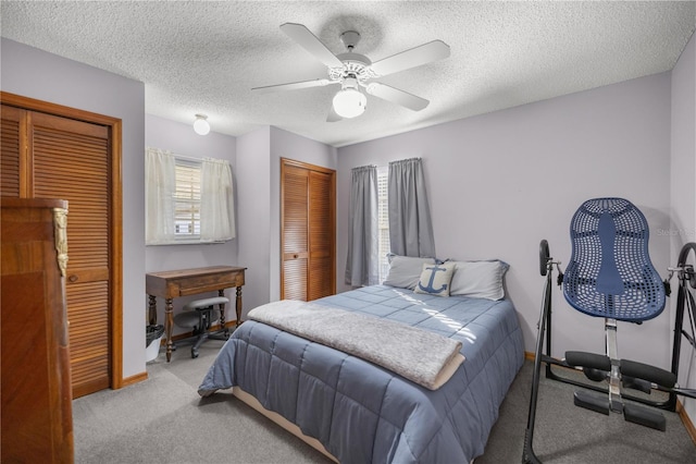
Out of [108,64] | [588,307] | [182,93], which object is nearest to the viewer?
[588,307]

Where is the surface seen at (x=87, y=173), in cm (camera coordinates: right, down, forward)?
(-208, -47, 244)

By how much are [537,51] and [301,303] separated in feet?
8.63

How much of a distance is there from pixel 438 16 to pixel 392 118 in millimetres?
1713

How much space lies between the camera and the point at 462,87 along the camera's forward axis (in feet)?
9.12

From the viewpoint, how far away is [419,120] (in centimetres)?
361

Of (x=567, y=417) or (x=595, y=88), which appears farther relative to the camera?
(x=595, y=88)

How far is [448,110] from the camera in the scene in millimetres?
3305

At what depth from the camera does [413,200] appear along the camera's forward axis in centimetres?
383

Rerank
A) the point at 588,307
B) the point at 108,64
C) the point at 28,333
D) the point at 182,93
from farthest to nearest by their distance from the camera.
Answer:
1. the point at 182,93
2. the point at 108,64
3. the point at 588,307
4. the point at 28,333

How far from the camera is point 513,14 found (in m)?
1.82

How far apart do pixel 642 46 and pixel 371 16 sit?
1937 millimetres

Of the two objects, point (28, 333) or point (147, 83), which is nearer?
point (28, 333)

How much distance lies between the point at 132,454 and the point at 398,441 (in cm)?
157

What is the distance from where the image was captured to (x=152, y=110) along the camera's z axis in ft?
10.9

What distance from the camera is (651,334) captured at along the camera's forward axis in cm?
253

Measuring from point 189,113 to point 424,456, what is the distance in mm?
3736

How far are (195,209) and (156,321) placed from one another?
136 cm

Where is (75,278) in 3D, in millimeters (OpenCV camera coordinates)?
(-2098, 356, 2354)

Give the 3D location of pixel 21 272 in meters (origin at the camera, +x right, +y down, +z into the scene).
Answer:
(-0.82, 0.10, 0.77)

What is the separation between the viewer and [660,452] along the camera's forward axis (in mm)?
1805

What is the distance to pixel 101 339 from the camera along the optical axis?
2.51 meters
